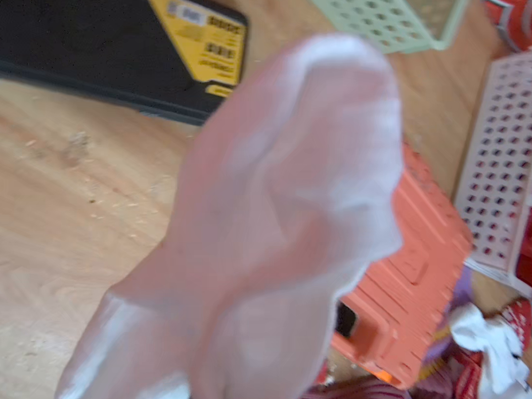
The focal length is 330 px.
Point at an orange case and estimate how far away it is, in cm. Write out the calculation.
Pixel: (398, 299)
Edge pixels: (368, 370), (440, 190)
Span in the image = √((440 - 368)² + (370 - 190)²) = 194 px
Physical span ≈ 18.5 cm
Distance from the camera = focal length × physical span / span in the image = 330 × 18.5 / 194 = 31.5 cm
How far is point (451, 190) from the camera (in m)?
0.449
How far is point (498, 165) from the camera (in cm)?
41.0
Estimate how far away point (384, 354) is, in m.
0.322
